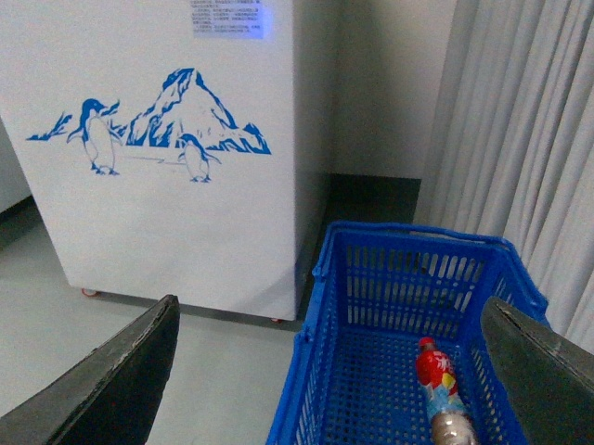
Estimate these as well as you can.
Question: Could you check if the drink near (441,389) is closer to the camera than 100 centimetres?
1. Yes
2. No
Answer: 1

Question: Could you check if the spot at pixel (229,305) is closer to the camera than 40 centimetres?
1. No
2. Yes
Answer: 1

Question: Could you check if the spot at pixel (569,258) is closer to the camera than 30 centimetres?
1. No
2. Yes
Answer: 1

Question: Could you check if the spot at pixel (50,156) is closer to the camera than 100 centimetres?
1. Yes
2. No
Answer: 1

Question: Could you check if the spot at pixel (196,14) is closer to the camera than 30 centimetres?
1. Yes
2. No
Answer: 2

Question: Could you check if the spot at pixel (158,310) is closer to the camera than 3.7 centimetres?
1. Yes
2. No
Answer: 2

